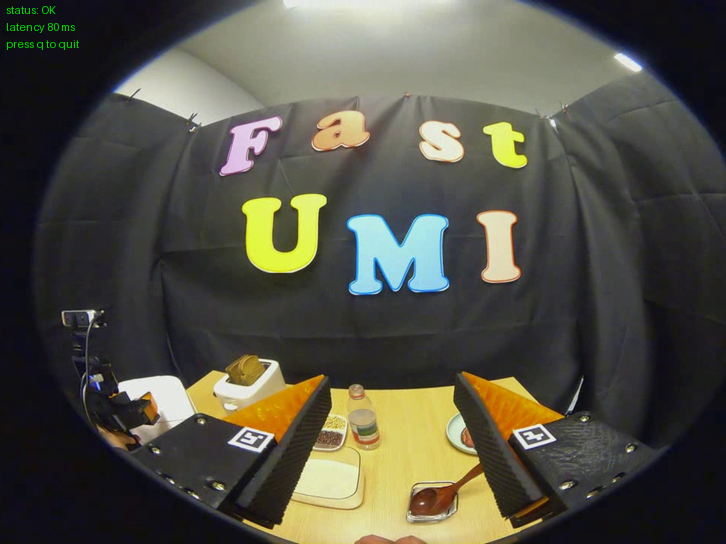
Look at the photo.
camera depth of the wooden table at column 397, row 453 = 412 millimetres.
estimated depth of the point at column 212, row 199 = 834 millimetres.
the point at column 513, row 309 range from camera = 791 millimetres.
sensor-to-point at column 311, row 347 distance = 858 millimetres.
